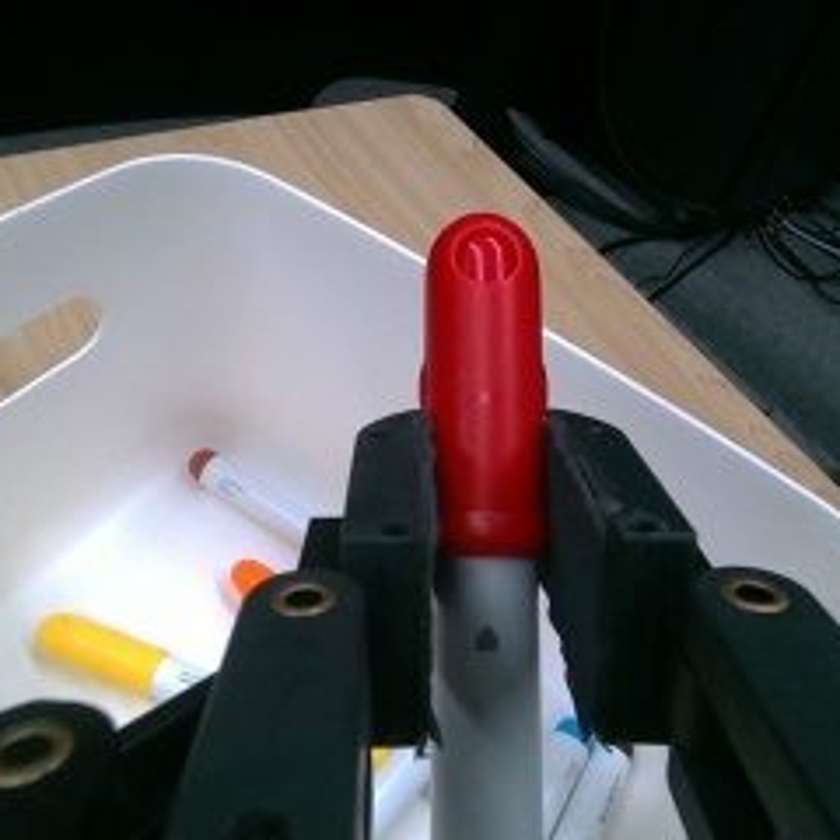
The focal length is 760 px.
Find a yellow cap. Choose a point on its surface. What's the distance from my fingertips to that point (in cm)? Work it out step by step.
Where the fingertips would meet: at (481, 478), depth ≈ 11.2 cm
Yellow cap: at (82, 642), depth ≈ 26.8 cm
Ahead = object depth − fingertip depth = 26.8 − 11.2 = 15.6 cm
Right of the fingertips ≈ -12.8 cm
Down from the fingertips ≈ 6.9 cm
Total distance = √(ahead² + right² + down²) = √(15.6² + (-12.8)² + 6.9²) = 21.3 cm
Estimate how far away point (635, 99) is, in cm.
153.8
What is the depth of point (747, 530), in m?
0.22
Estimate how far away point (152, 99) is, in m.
1.14
